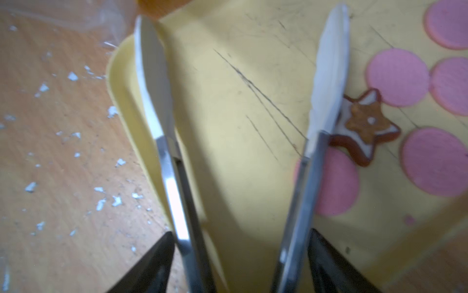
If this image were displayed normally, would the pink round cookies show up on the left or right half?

Right

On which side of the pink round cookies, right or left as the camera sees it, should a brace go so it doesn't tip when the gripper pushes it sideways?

Right

